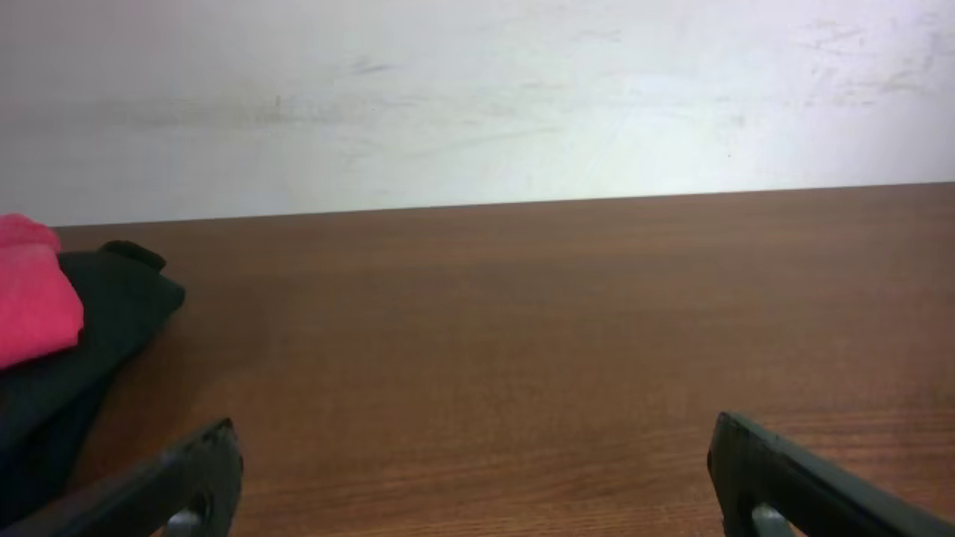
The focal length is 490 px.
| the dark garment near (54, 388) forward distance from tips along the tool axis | 0.132 metres |
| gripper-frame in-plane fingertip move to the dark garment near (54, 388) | left 0.229 metres and down 0.099 metres |
